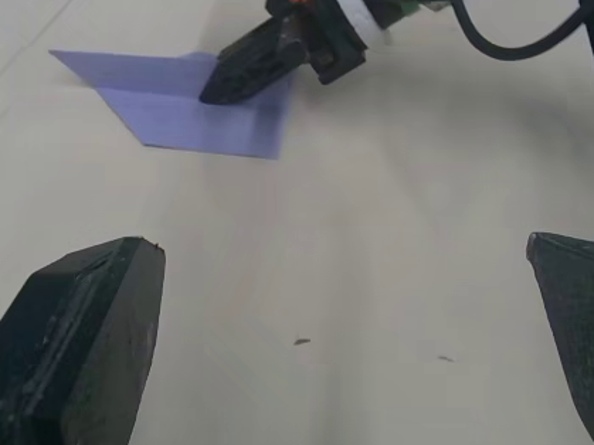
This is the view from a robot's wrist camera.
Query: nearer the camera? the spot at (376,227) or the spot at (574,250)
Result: the spot at (574,250)
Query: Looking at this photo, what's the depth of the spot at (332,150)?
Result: 31.6 cm
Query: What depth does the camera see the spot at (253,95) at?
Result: 33.3 cm
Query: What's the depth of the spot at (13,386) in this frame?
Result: 5.9 cm
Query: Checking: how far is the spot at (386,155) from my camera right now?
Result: 31.6 cm
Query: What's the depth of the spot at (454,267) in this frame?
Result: 27.3 cm
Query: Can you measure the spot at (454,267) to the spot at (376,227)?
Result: 4.3 cm
